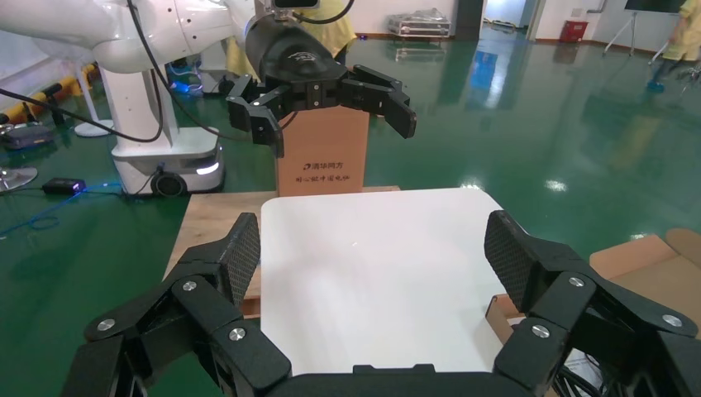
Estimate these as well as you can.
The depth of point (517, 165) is 275 cm.
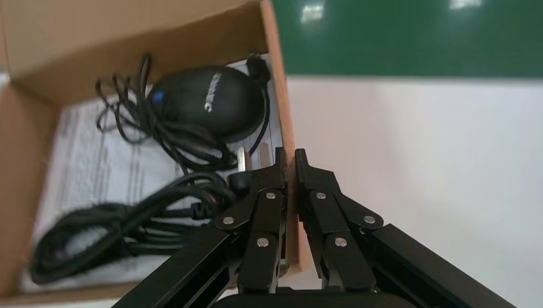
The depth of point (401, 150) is 24 cm.
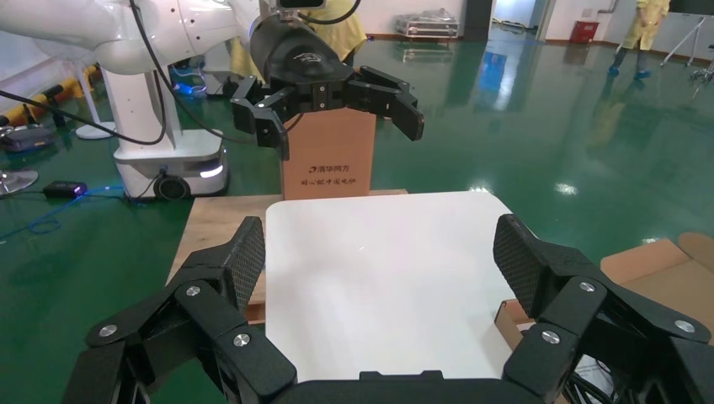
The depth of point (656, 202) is 236 cm.
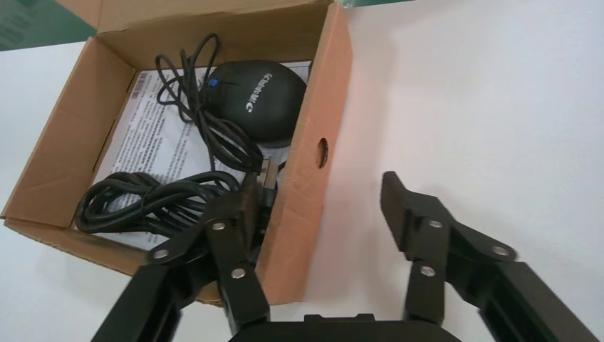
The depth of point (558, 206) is 16 cm.
